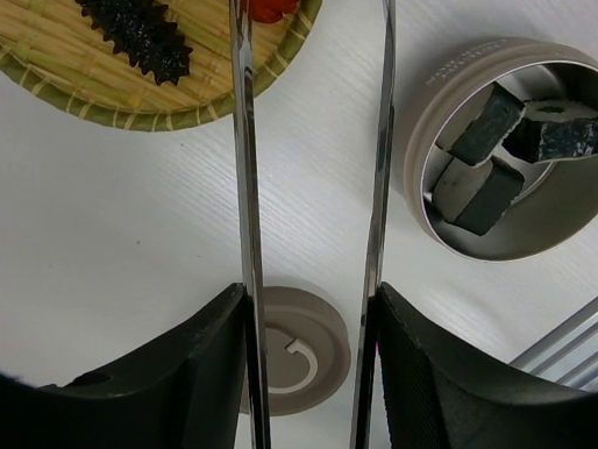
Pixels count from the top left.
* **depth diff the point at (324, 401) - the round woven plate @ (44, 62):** 162 mm
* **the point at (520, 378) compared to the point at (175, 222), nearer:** The point at (520, 378)
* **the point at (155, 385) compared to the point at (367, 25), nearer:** The point at (155, 385)
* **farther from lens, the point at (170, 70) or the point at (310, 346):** The point at (310, 346)
